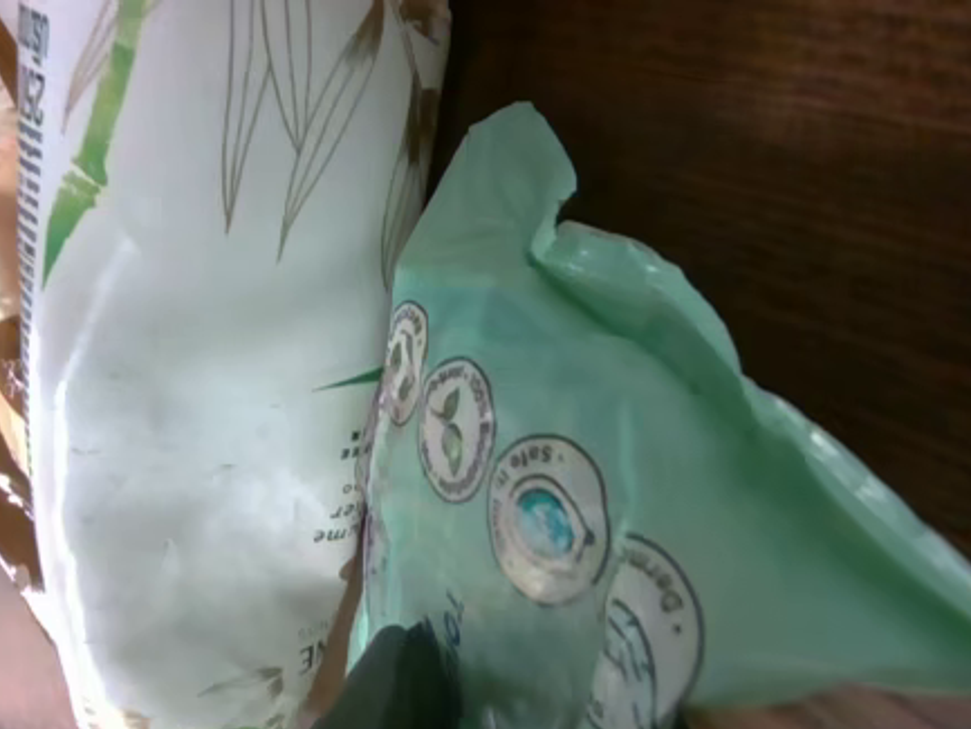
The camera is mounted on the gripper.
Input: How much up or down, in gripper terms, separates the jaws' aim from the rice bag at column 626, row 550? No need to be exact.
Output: 1 inch up.
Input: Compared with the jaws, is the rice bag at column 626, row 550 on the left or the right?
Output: Right.
